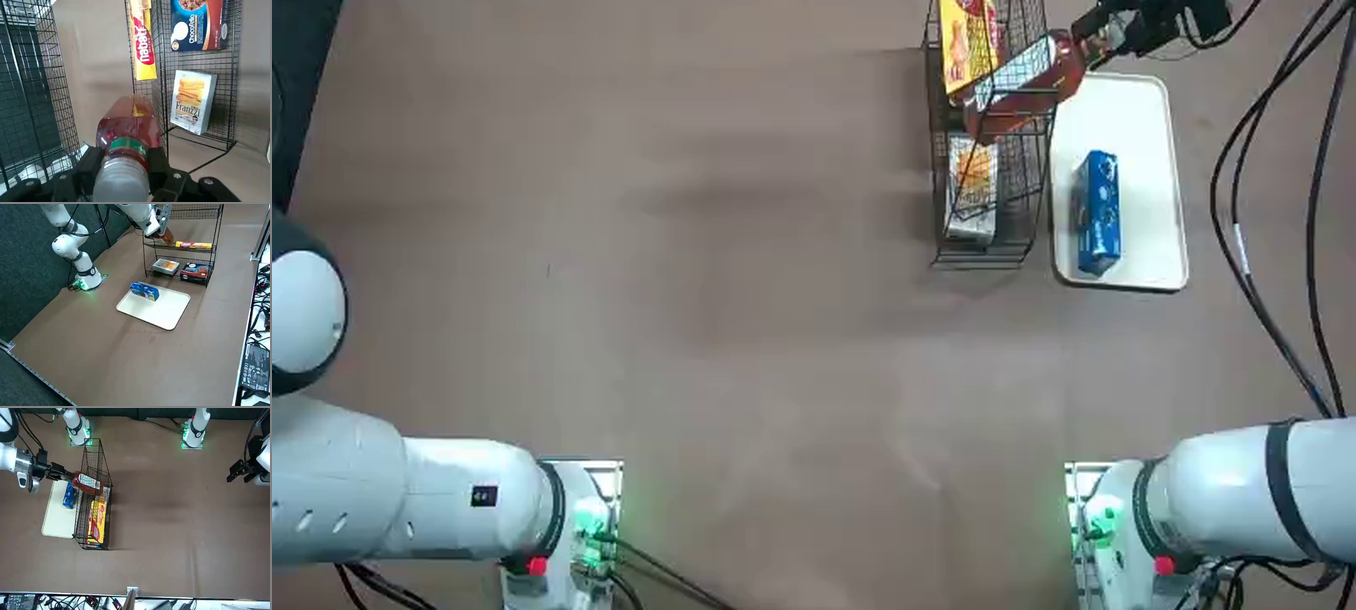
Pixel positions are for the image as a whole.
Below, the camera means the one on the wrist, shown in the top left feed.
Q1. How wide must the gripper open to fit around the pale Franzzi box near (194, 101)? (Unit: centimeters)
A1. 10.2 centimeters

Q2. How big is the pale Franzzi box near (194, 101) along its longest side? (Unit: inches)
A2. 6.2 inches end to end.

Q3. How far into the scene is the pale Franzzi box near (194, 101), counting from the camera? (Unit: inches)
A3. Maybe 16.3 inches.

